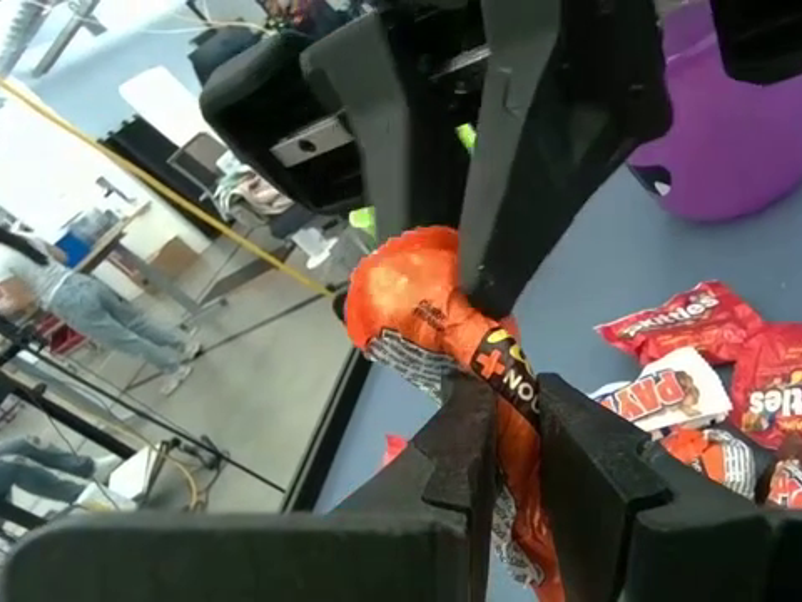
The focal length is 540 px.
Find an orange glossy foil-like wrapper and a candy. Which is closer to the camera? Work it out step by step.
Orange glossy foil-like wrapper: pixel (421, 333), depth ~ 9.8 cm
Candy: pixel (707, 320), depth ~ 30.3 cm
Depths: 9.8 < 30.3
Closer to the camera: orange glossy foil-like wrapper
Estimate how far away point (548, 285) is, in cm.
44.0
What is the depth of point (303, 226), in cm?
298.8
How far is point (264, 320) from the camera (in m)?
3.680
